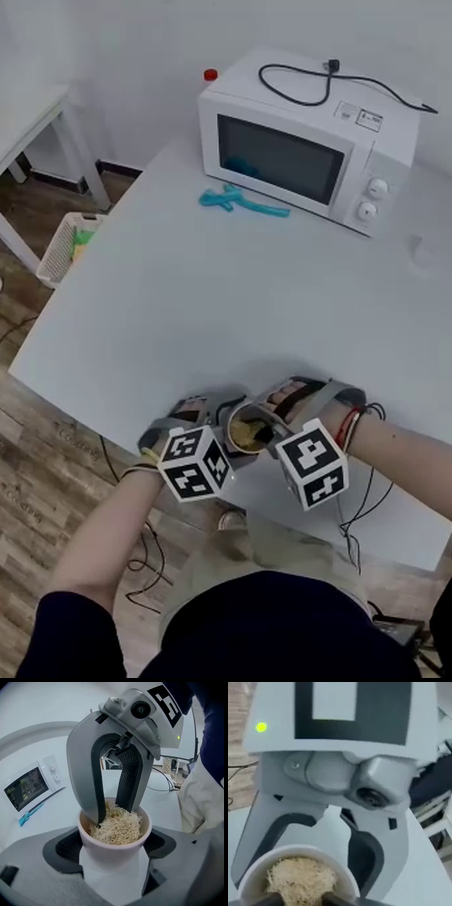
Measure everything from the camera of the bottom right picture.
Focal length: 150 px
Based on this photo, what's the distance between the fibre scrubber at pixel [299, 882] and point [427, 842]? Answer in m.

0.488 m.

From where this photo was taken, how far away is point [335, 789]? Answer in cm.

9.4 cm.

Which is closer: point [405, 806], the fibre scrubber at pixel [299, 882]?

The fibre scrubber at pixel [299, 882].

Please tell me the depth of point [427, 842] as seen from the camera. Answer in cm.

45.0 cm.

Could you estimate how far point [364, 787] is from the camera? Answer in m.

0.086 m.

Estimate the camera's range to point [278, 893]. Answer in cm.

7.3 cm.

